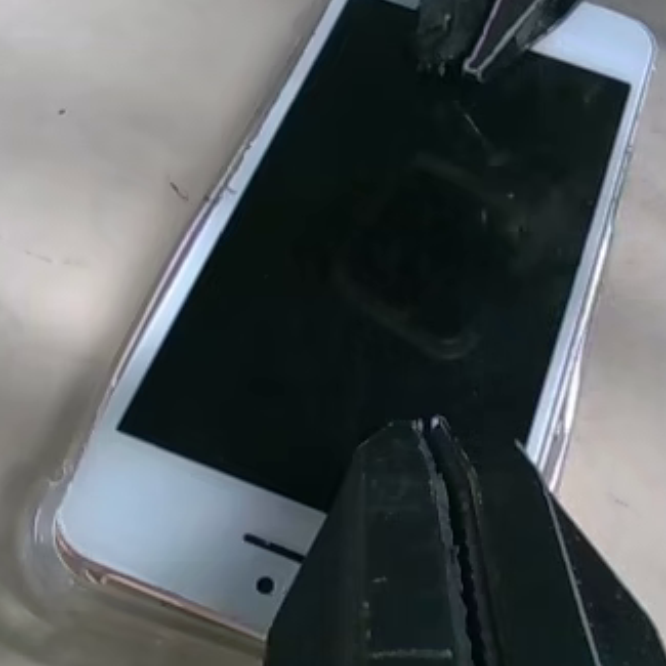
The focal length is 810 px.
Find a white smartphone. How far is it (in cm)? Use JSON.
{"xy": [390, 259], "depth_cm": 12.1}
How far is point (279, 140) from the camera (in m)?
0.131
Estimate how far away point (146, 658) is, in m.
0.096
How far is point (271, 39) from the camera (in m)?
0.144
